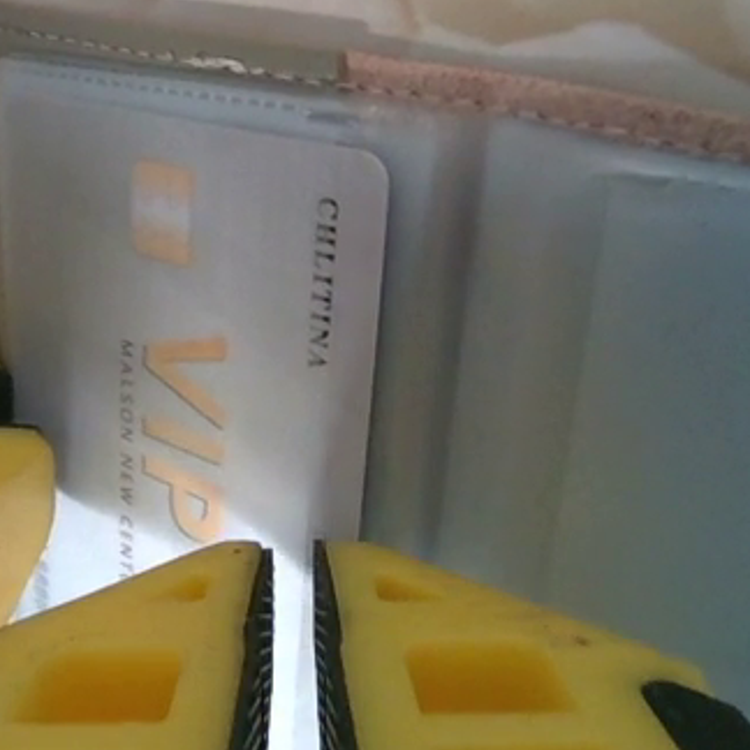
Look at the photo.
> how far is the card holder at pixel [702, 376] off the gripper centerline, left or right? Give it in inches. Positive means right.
1.4
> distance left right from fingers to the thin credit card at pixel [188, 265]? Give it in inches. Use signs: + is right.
-0.5
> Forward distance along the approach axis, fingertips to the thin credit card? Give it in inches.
0.9
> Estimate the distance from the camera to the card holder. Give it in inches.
3.1
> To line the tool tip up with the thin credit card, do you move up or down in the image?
up
